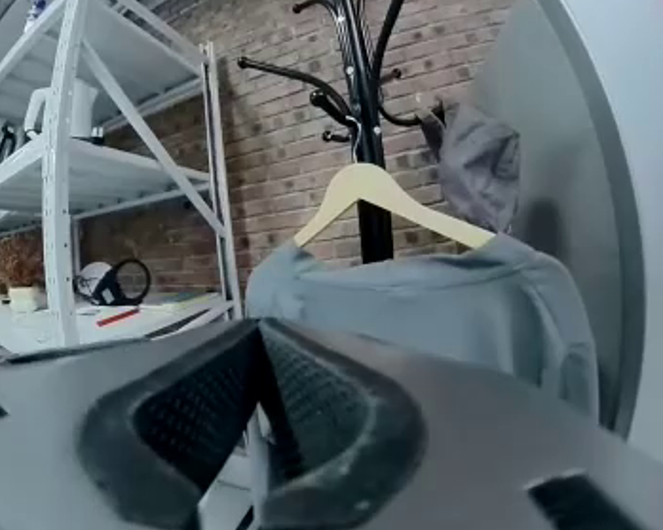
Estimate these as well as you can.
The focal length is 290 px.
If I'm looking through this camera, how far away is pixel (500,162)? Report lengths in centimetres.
36.0 cm
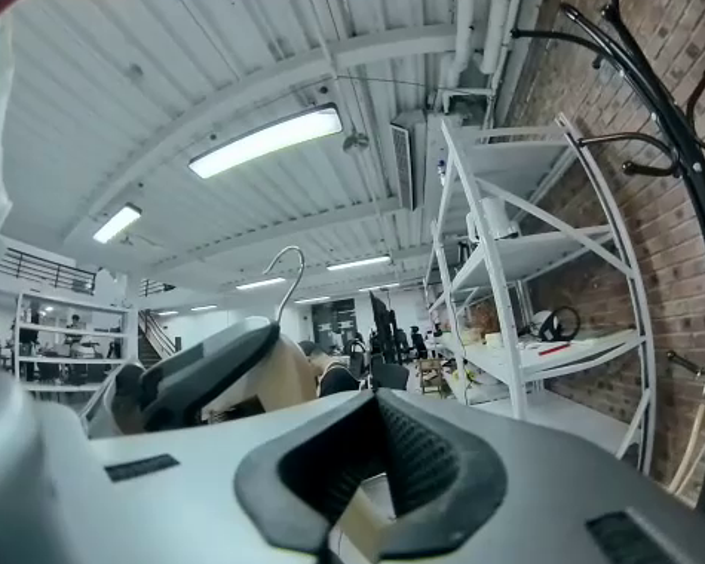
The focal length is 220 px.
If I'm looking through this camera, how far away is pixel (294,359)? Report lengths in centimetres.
15.1 cm
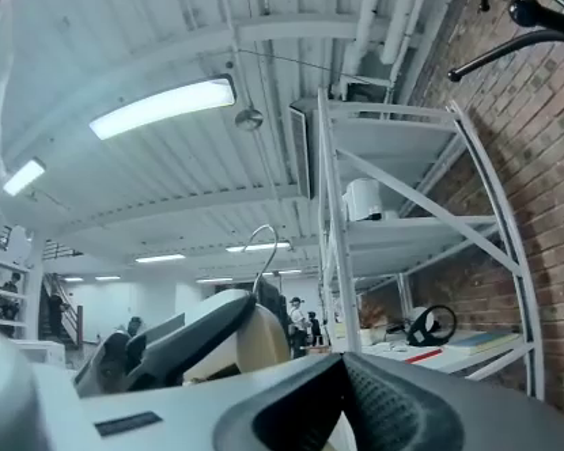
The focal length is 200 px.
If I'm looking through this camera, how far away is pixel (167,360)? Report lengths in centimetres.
11.6 cm
